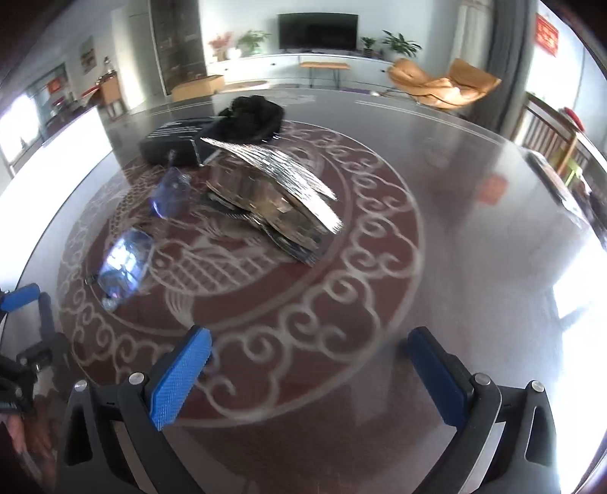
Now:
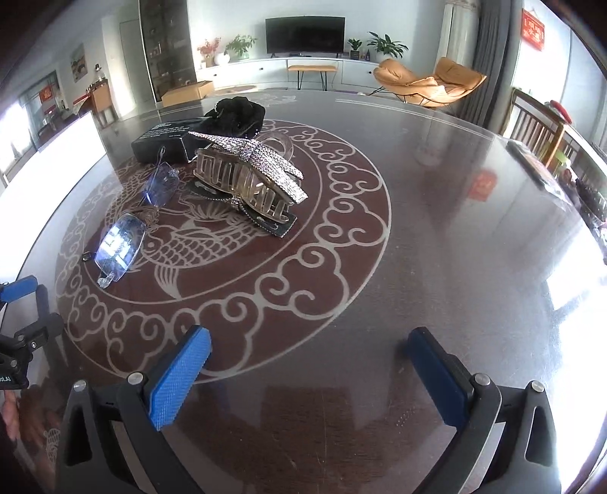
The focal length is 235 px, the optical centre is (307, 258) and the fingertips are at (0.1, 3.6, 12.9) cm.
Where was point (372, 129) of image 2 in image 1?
[395, 135]
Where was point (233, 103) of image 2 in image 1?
[250, 103]
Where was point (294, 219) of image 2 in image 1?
[321, 242]
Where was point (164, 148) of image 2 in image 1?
[173, 151]
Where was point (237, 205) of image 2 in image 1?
[258, 224]
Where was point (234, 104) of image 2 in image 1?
[251, 104]
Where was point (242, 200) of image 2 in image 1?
[264, 220]
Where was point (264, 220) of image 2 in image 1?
[289, 244]
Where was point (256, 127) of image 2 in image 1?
[274, 129]
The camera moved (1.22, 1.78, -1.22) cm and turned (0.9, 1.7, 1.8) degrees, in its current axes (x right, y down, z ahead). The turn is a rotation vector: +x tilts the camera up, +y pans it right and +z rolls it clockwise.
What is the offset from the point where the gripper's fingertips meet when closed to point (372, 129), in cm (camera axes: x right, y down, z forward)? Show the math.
In image 1: (395, 135)
Lens distortion: too large to triangulate
Estimated depth ≈ 25.5 cm
Right of the camera ≈ 8.2 cm
Down from the camera ≈ -16.2 cm
From the fingertips = (right, down, depth) - fingertips = (8.2, -16.2, 25.5) - (0.1, 3.6, 12.9) = (8.1, -19.8, 12.6) cm
Would closing now pinch that exact spot? no
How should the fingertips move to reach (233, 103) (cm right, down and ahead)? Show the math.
In image 1: (250, 103)
Lens distortion: too large to triangulate
Estimated depth ≈ 19.9 cm
Right of the camera ≈ -7.9 cm
Down from the camera ≈ -16.4 cm
From the fingertips = (right, down, depth) - fingertips = (-7.9, -16.4, 19.9) - (0.1, 3.6, 12.9) = (-8.0, -20.0, 7.0) cm
Would closing now pinch that exact spot? no
